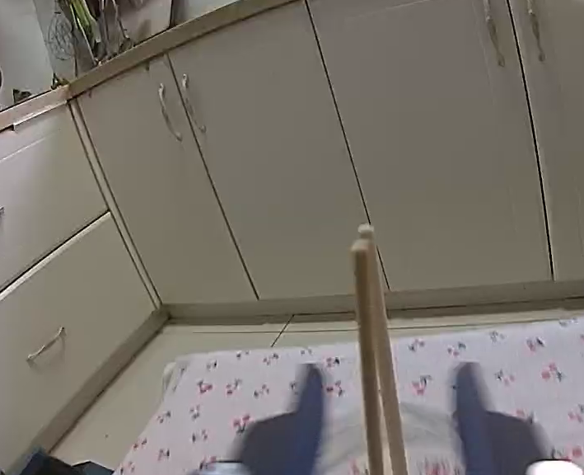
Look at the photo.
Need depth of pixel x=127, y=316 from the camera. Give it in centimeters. 142.0 cm.
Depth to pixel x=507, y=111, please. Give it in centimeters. 84.4 cm.
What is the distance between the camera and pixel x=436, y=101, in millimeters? 900 mm.
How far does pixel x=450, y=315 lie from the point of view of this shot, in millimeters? 1100 mm.
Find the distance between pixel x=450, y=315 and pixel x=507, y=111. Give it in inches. 19.1 in.
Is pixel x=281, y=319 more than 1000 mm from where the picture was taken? Yep.
